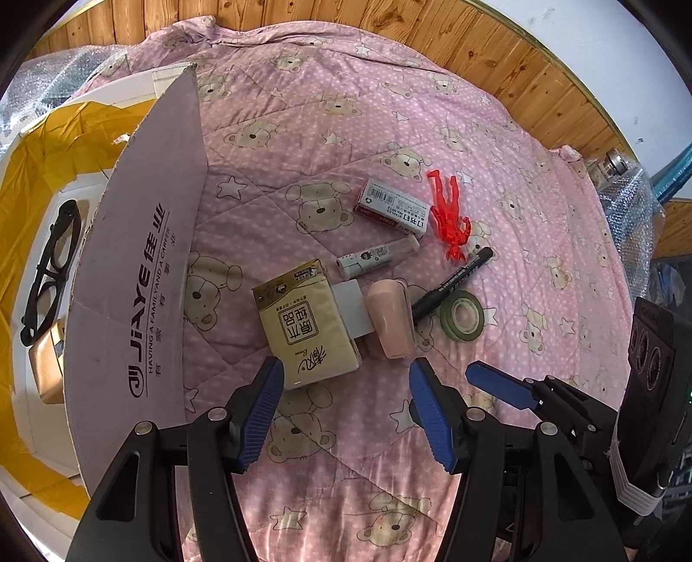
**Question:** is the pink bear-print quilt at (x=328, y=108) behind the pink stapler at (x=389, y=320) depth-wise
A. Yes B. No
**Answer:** A. Yes

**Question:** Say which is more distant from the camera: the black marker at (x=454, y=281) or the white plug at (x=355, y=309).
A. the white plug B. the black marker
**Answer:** B. the black marker

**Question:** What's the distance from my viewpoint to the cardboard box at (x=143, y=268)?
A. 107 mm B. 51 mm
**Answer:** A. 107 mm

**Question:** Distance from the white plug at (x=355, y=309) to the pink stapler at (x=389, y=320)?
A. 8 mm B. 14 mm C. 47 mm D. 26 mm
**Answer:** D. 26 mm

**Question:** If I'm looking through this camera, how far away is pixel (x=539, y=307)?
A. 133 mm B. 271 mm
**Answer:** B. 271 mm

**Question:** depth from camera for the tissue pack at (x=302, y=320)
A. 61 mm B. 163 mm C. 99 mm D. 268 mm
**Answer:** B. 163 mm

